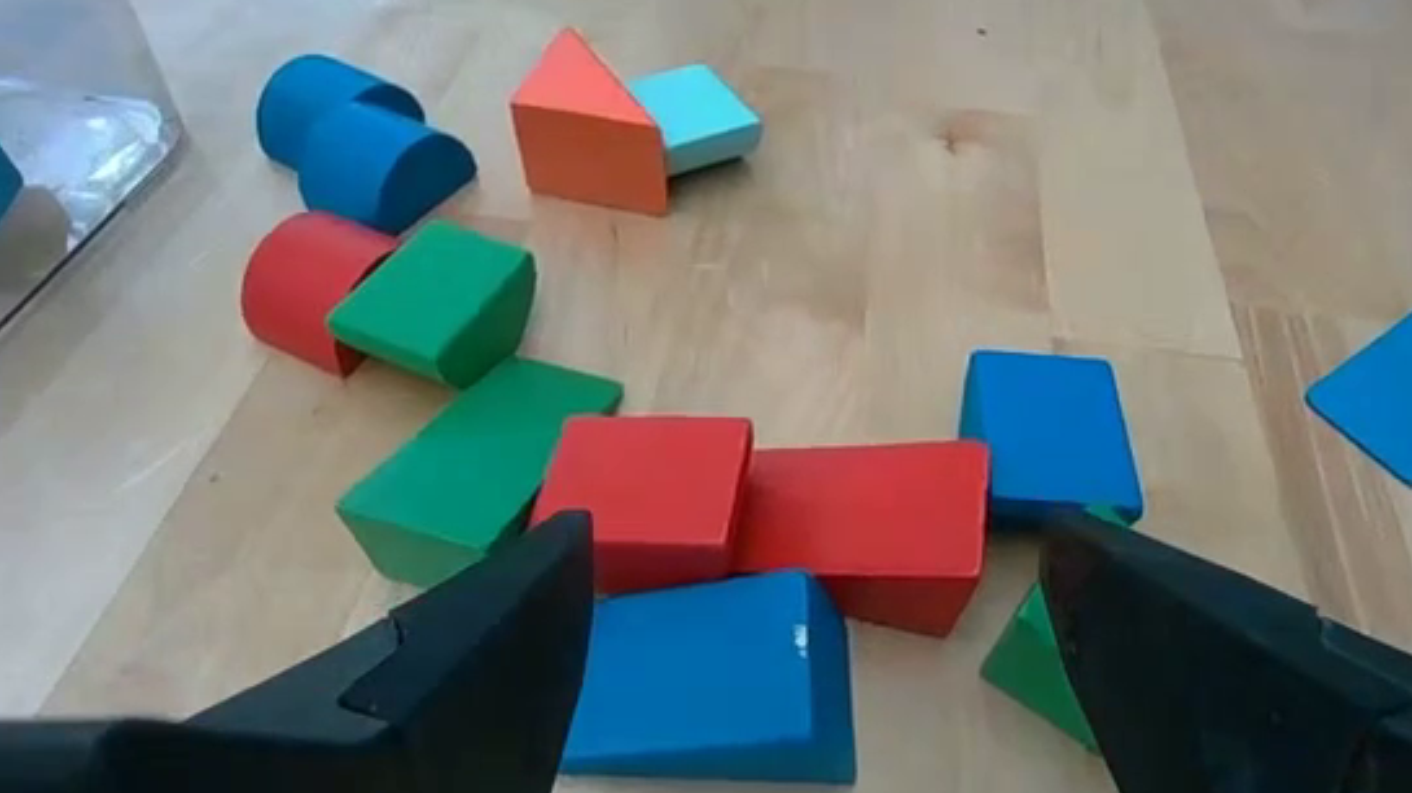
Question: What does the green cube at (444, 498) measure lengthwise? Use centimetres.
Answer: 6.0 cm.

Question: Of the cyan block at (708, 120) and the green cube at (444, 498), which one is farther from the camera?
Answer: The cyan block.

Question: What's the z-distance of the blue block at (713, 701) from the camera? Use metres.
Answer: 0.133 m.

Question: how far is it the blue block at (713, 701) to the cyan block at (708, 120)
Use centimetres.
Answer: 16.0 cm.

